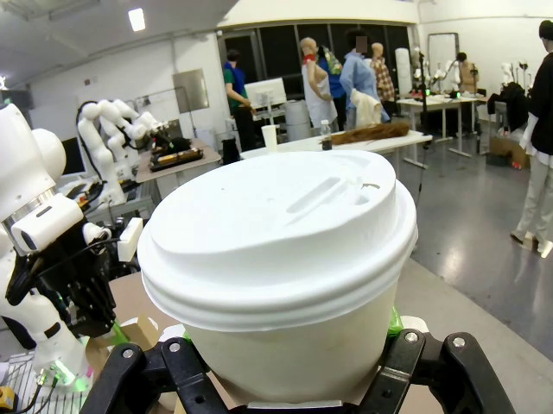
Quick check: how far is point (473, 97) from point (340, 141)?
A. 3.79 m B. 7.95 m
A. 3.79 m
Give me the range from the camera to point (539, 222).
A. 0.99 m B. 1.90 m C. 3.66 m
B. 1.90 m
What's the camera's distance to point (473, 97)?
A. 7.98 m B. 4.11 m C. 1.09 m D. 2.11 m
B. 4.11 m
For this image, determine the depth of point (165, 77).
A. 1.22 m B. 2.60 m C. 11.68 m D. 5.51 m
D. 5.51 m
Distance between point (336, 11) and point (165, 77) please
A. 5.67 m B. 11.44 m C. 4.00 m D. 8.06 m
C. 4.00 m
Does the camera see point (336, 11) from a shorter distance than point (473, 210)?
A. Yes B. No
B. No
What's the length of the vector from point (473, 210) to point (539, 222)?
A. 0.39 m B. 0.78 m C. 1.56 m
B. 0.78 m
